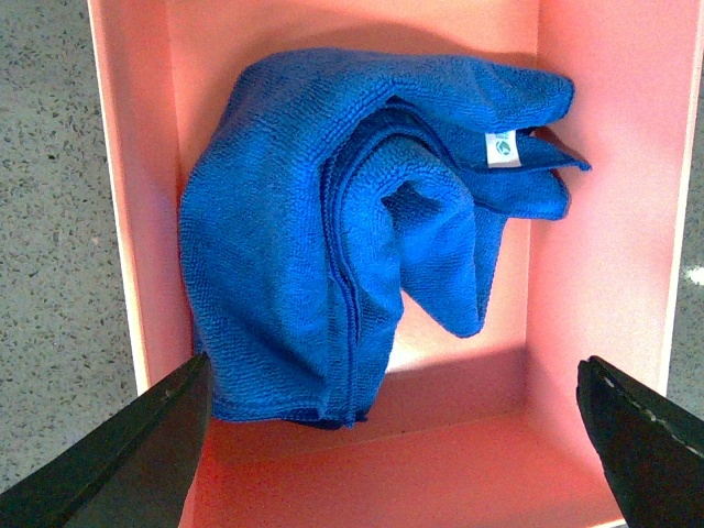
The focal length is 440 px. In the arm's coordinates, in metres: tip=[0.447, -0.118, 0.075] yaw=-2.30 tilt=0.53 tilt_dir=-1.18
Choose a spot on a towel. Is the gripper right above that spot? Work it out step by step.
Towel: pixel (353, 230)
Spot straight below the gripper: (309, 302)
Error right in the image ≈ 0.018 m
Error up in the image ≈ 0.034 m
Image right, in the arm's axes = (cos(yaw), sin(yaw)) = (cos(-2.30), sin(-2.30)) = (-0.666, -0.746)
Image up, in the arm's axes = (-sin(yaw), cos(yaw)) = (0.746, -0.666)
Move = error right × image right + error up × image up = 0.018 × (-0.666, -0.746) + 0.034 × (0.746, -0.666) = (0.013, -0.036) m
Target = tip + move = (0.447, -0.118) + (0.013, -0.036) = (0.460, -0.154) m
Length of the move = √(0.013² + (-0.036)²) = 0.038 m
Lined up (within 0.02 m)? 0.038 ≥ 0.02, so no
